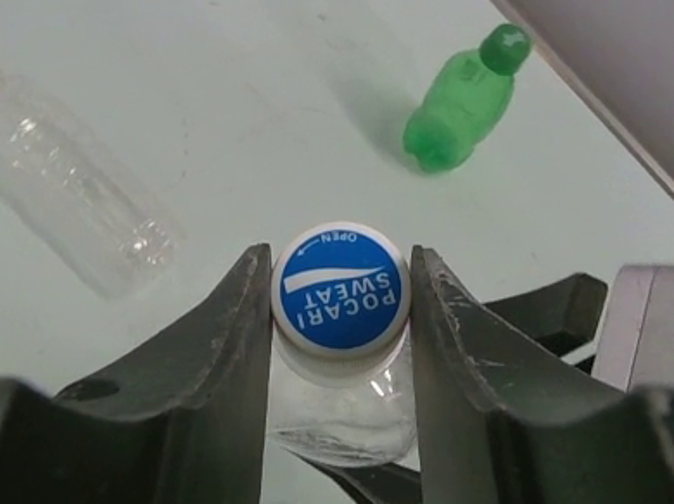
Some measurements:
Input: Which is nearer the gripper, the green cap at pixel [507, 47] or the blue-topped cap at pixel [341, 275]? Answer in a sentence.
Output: It would be the blue-topped cap.
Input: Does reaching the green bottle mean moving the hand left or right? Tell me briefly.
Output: Easy: right.
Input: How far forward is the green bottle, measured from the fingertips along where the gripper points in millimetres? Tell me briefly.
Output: About 286 mm along the axis.
